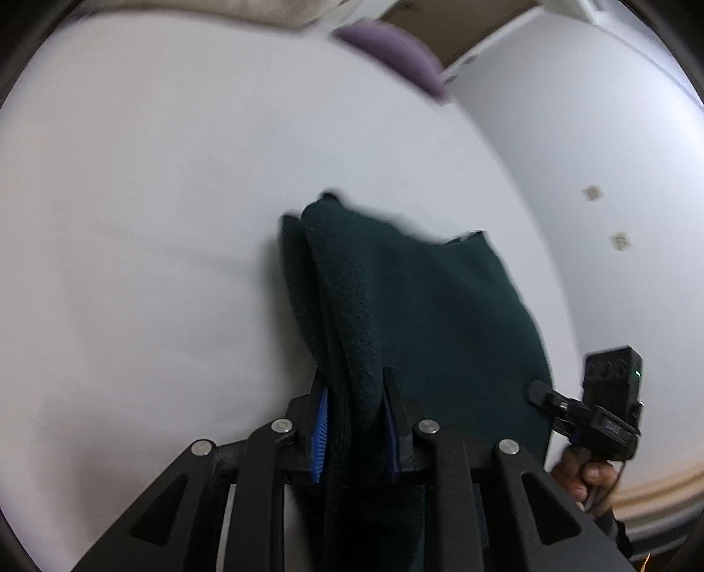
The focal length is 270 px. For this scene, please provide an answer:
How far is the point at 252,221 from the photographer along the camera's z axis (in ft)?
0.524

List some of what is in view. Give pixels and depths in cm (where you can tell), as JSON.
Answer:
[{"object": "purple cloth", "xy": [396, 49]}, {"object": "dark green knit garment", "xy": [423, 308], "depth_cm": 15.3}]

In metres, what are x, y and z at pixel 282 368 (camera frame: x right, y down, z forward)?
(-0.037, 0.033, 0.136)

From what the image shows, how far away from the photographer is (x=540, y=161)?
3.787 feet

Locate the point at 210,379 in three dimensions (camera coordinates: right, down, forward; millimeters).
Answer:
(-67, 35, 113)

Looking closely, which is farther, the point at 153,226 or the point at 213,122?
the point at 213,122

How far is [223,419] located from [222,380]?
0.062 ft

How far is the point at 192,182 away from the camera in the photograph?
145mm

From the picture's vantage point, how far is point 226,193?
15.6 cm

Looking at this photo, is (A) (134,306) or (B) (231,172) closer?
(A) (134,306)

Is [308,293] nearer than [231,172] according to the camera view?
Yes

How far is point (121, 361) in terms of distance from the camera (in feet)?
0.297

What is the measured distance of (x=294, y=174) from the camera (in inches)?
7.84

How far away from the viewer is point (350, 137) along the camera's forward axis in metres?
0.274

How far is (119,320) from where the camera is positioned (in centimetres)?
9.7

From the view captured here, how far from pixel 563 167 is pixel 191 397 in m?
1.784

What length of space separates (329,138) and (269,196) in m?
0.128

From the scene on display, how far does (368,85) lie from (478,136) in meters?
0.547
